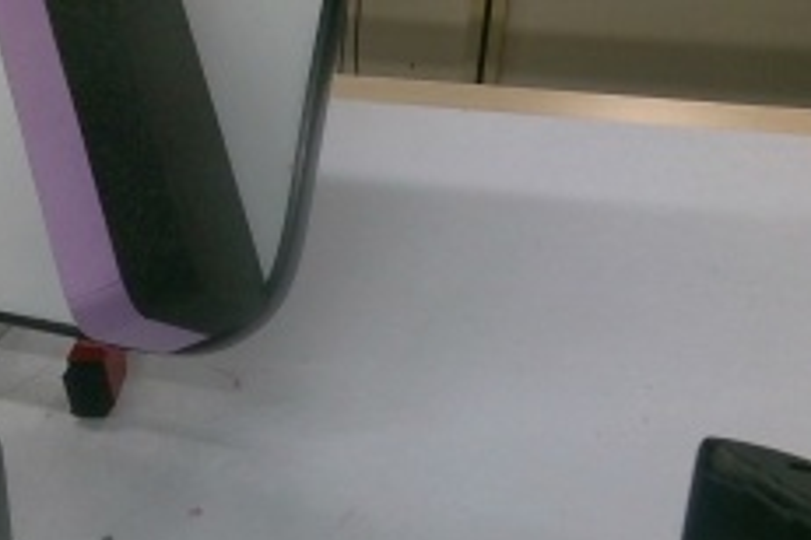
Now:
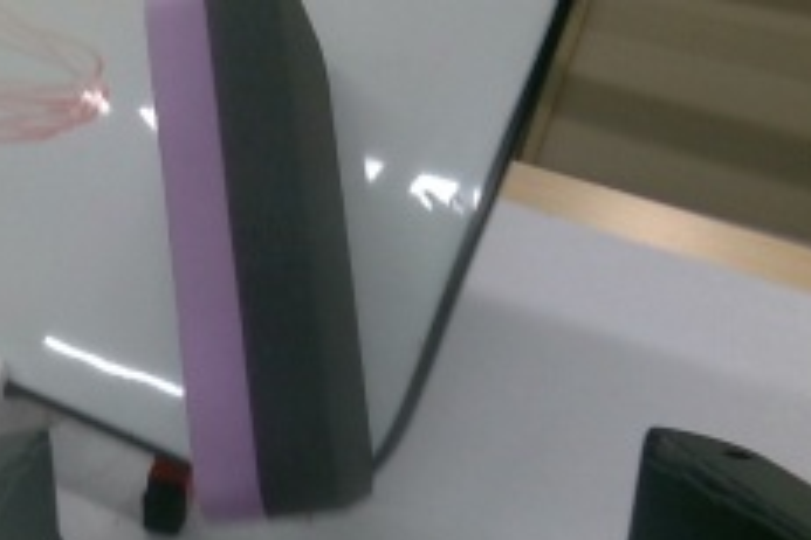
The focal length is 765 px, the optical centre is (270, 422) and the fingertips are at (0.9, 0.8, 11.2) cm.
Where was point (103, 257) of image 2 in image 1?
out of view
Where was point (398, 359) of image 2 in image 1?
[272, 181]
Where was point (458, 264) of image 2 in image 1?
[311, 92]
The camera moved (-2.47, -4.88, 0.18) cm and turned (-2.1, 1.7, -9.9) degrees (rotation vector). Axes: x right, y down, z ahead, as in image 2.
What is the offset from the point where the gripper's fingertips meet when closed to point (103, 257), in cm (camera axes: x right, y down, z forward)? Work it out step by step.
In image 1: out of view, so can't triangulate
Depth ≈ 20.1 cm
Right of the camera = (x - centre x) × depth / focal length = (103 - 270) × 20.1 / 765 = -4.4 cm
Down from the camera = (y - centre y) × depth / focal length = (257 - 422) × 20.1 / 765 = -4.3 cm
Offset = (right, down, depth) - fingertips = (-4.4, -4.3, 20.1) - (0.9, 0.8, 11.2) = (-5.3, -5.1, 8.9) cm
Between the fingers? no
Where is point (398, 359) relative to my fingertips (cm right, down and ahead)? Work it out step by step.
In image 1: (272, 181)
Lens distortion: small
With the camera's turn undone = (272, 181) rotated by (2.1, -1.7, 9.9) degrees = (294, 152)
Disparity in y = 152 - 359 = -207 px
Pixels from centre = 152 - 422 = -270 px
Depth = (focal length × move down - pixels from centre × move ahead) / disparity = (765 × (-4.88) - (-270) × 0.18) / (-207) = (-3733.2 - (-48.6)) / (-207) = -3684.6 / (-207) = 17.8 cm
Right of the camera = (x - centre x) × depth / focal length = (398 - 270) × 17.8 / 765 = 3.0 cm
Down from the camera = (y - centre y) × depth / focal length = (359 - 422) × 17.8 / 765 = -1.5 cm
Offset = (right, down, depth) - fingertips = (3.0, -1.5, 17.8) - (0.9, 0.8, 11.2) = (2.1, -2.3, 6.6) cm
Between the fingers? no
